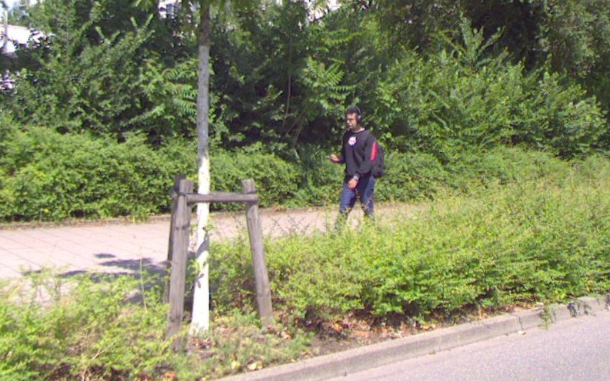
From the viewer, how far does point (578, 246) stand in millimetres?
7709

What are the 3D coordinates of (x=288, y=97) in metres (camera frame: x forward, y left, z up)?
(13.84, 0.31, 1.63)

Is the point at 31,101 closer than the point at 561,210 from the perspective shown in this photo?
No

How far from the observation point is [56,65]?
1179 cm

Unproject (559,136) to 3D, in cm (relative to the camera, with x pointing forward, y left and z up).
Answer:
(1999, -655, 136)

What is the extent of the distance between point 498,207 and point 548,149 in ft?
41.9

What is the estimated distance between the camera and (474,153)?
17.2m

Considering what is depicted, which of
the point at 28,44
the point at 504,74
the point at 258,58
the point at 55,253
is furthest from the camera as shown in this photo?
the point at 504,74

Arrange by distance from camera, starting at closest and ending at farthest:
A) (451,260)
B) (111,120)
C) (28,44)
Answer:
(451,260) → (111,120) → (28,44)

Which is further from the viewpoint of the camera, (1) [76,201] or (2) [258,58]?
(2) [258,58]

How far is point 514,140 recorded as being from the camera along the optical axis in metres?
20.2

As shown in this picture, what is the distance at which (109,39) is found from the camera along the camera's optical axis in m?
12.1

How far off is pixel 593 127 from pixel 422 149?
7530 millimetres

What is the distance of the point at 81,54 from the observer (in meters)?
11.9

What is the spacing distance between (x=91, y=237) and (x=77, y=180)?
150 centimetres

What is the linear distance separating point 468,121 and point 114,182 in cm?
919

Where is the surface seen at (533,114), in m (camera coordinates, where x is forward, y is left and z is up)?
(20.17, -5.95, 1.94)

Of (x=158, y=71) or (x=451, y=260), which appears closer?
(x=451, y=260)

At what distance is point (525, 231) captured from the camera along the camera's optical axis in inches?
287

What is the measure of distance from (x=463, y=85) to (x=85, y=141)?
10.1 m

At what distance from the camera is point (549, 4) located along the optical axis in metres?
20.2

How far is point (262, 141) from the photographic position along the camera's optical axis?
44.0ft

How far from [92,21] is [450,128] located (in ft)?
26.7
